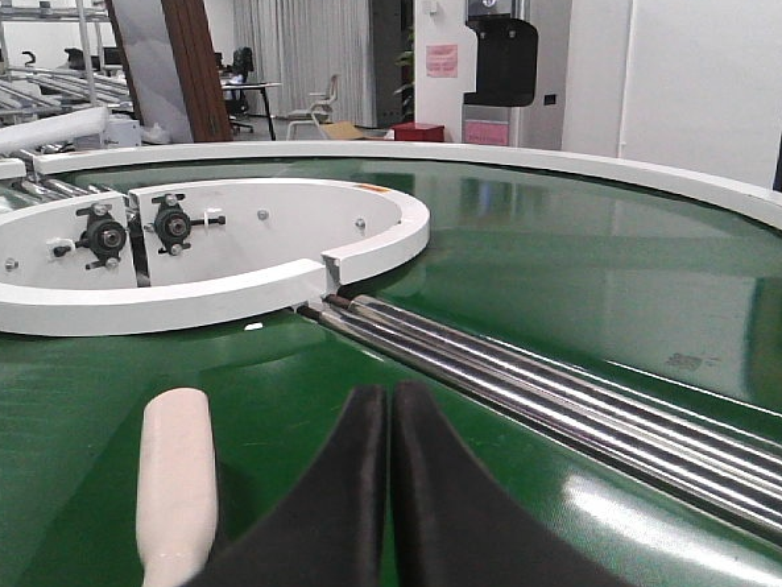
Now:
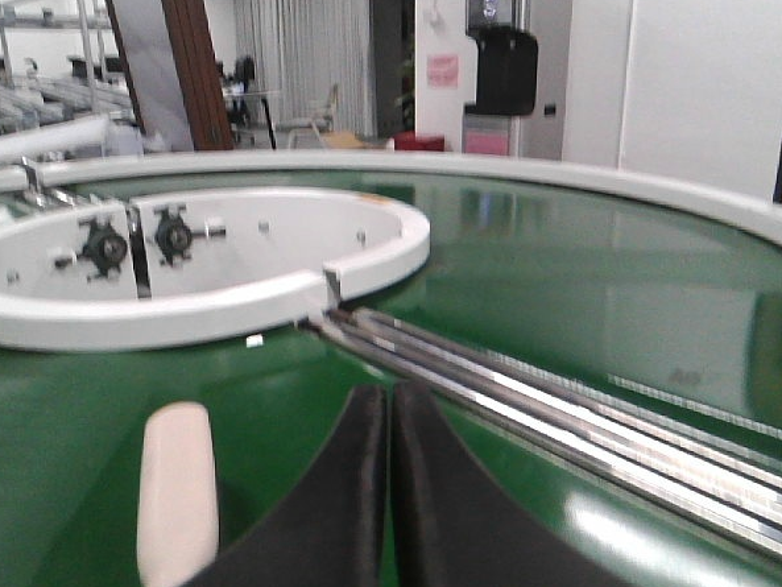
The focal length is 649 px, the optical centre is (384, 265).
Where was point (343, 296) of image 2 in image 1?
[342, 282]
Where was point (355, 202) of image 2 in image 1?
[354, 191]
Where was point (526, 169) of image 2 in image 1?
[526, 157]
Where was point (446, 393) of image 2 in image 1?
[445, 378]
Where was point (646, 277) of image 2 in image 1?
[646, 263]
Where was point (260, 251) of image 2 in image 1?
[259, 240]
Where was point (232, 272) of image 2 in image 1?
[232, 261]
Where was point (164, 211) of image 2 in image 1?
[162, 200]
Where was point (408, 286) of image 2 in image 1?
[407, 273]
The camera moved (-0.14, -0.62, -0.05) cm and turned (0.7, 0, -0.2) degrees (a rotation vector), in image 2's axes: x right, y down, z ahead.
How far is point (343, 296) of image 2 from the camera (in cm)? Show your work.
Same point in image 1: (342, 282)
Lens distortion: small
Corrected for the turn = (342, 282) rotated by (-0.7, 0, 0.2) degrees = (342, 290)
Parallax in y = 290 − 296 = -6 px, too small to triangulate
Depth by eye ≈ 72.5 cm
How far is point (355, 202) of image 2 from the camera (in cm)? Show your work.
Same point in image 1: (354, 191)
Lens distortion: small
Corrected for the turn = (354, 191) rotated by (-0.7, 0, 0.2) degrees = (354, 199)
Parallax in y = 199 − 202 = -3 px, too small to triangulate
Depth by eye ≈ 110.0 cm
